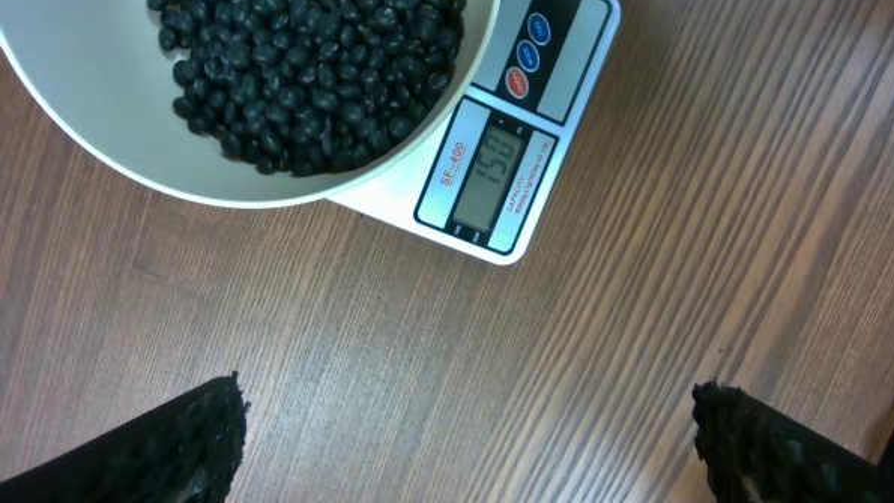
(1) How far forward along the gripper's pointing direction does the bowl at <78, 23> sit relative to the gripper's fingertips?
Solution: About 12.8 cm along the axis.
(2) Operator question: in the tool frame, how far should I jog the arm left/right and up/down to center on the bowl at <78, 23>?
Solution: Move 15.1 cm to the left and 6.4 cm up.
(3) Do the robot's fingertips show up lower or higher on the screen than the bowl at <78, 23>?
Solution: In the image, the robot's fingertips appear lower than the bowl at <78, 23>.
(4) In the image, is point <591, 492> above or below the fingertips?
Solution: Point <591, 492> appears below the fingertips in the image.
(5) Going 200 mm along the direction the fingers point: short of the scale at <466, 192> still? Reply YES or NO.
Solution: NO
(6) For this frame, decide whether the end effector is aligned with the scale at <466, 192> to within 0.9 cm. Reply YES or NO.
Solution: NO
